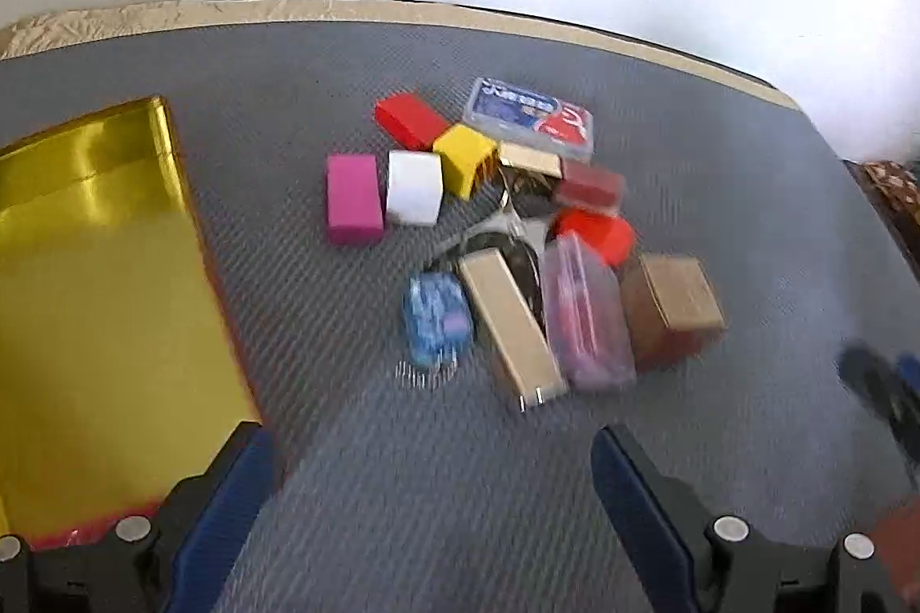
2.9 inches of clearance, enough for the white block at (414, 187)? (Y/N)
Y.
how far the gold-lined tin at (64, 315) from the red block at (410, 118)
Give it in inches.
10.0
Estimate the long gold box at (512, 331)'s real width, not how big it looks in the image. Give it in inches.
1.0
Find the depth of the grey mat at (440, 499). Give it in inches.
8.1
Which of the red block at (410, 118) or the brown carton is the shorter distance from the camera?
brown carton
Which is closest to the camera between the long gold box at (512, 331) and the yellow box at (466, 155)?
long gold box
